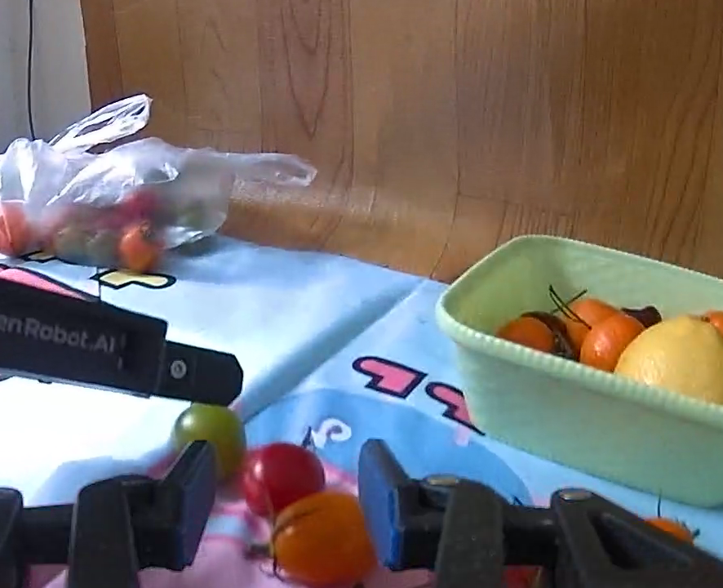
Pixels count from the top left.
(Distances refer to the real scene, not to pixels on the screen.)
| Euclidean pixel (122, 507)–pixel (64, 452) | 0.168 m |
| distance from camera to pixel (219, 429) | 0.216 m |
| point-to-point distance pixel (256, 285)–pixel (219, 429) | 0.182 m |
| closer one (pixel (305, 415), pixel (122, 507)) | Pixel (122, 507) |
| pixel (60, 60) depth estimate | 0.591 m |
